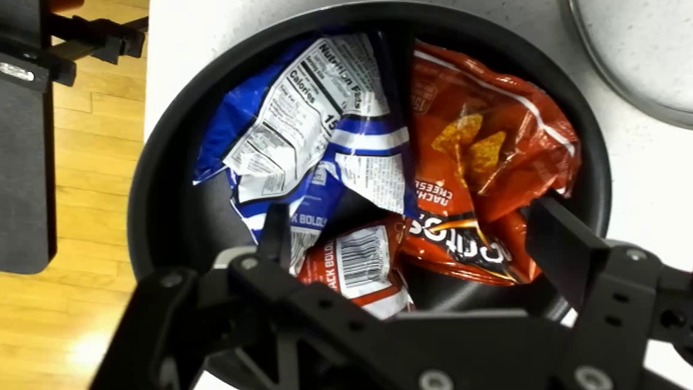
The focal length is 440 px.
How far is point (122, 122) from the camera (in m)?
1.226
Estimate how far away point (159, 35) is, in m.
0.263
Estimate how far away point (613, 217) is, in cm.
33.0
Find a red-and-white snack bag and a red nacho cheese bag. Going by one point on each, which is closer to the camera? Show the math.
Red-and-white snack bag: pixel (347, 262), depth ≈ 27.7 cm
Red nacho cheese bag: pixel (494, 140), depth ≈ 24.4 cm
Depths: 24.4 < 27.7
Closer to the camera: red nacho cheese bag
